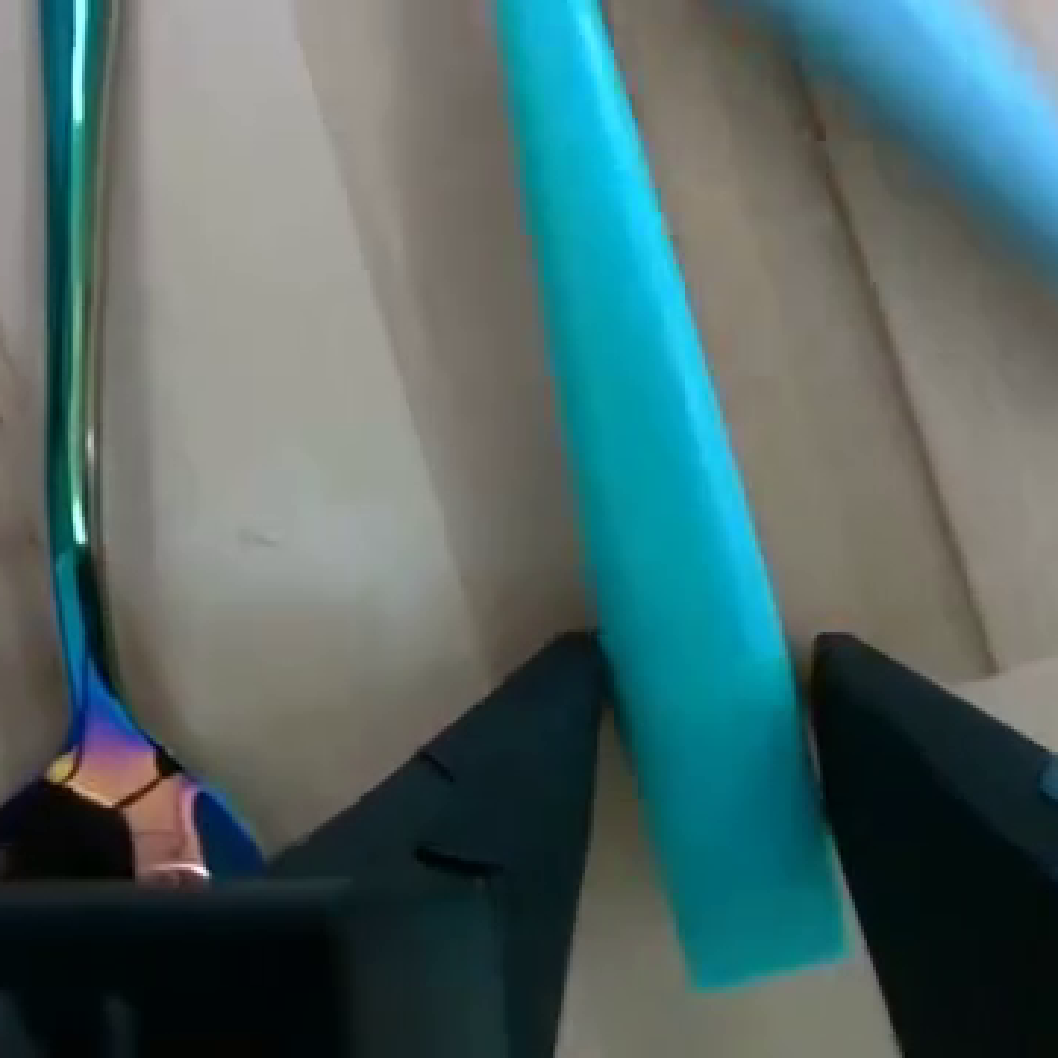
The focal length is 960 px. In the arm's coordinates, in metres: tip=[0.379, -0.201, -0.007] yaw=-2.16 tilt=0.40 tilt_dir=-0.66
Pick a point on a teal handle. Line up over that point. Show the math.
Teal handle: at (697, 739)
Where the gripper would land: (727, 693)
Offset right in the picture: about -0.005 m
Offset up in the picture: about -0.002 m
Picture right, in the arm's axes = (cos(yaw), sin(yaw)) = (cos(-2.16), sin(-2.16)) = (-0.556, -0.831)
Picture up, in the arm's axes = (-sin(yaw), cos(yaw)) = (0.831, -0.556)
Move = offset right * picture right + offset up * picture up = -0.005 * (-0.556, -0.831) + (-0.002) * (0.831, -0.556) = (0.001, 0.005) m
Target = tip + move = (0.379, -0.201) + (0.001, 0.005) = (0.380, -0.196) m
Length of the move = sqrt(0.001^2 + 0.005^2) = 0.005 m
Lined up before the move (within 0.02 m)? 0.005 < 0.02, so yes
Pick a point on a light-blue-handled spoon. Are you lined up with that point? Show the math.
Light-blue-handled spoon: at (1021, 177)
Where the gripper would land: (727, 693)
Offset right in the picture: about 0.028 m
Offset up in the picture: about 0.055 m
Picture right, in the arm's axes = (cos(yaw), sin(yaw)) = (cos(-2.16), sin(-2.16)) = (-0.556, -0.831)
Picture up, in the arm's axes = (-sin(yaw), cos(yaw)) = (0.831, -0.556)
Move = offset right * picture right + offset up * picture up = 0.028 * (-0.556, -0.831) + 0.055 * (0.831, -0.556) = (0.030, -0.054) m
Target = tip + move = (0.379, -0.201) + (0.030, -0.054) = (0.409, -0.255) m
Length of the move = sqrt(0.030^2 + (-0.054)^2) = 0.062 m
Lined up (within 0.02 m)? 0.062 >= 0.02, so no
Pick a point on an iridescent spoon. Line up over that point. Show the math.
Iridescent spoon: at (74, 442)
Where the gripper would land: (727, 693)
Offset right in the picture: about -0.067 m
Offset up in the picture: about 0.027 m
Picture right, in the arm's axes = (cos(yaw), sin(yaw)) = (cos(-2.16), sin(-2.16)) = (-0.556, -0.831)
Picture up, in the arm's axes = (-sin(yaw), cos(yaw)) = (0.831, -0.556)
Move = offset right * picture right + offset up * picture up = -0.067 * (-0.556, -0.831) + 0.027 * (0.831, -0.556) = (0.060, 0.041) m
Target = tip + move = (0.379, -0.201) + (0.060, 0.041) = (0.439, -0.160) m
Length of the move = sqrt(0.060^2 + 0.041^2) = 0.073 m
Lined up before the move (within 0.02 m)? 0.073 >= 0.02, so no
